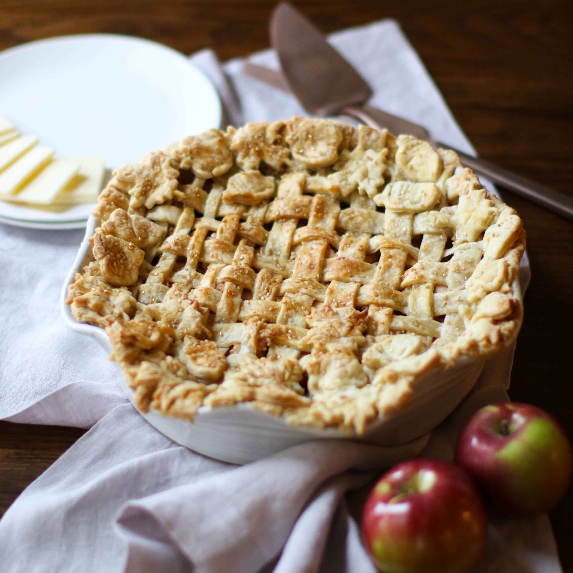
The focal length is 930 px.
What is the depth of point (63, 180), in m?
0.66
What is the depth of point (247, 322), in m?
0.52
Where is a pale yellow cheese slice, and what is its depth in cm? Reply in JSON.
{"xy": [47, 182], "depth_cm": 66.3}
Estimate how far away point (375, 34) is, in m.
0.85
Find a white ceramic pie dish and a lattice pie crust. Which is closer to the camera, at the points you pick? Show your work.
White ceramic pie dish: pixel (272, 431), depth ≈ 47.8 cm
Lattice pie crust: pixel (297, 272), depth ≈ 55.4 cm
Comparison: 47.8 < 55.4
Closer to the camera: white ceramic pie dish
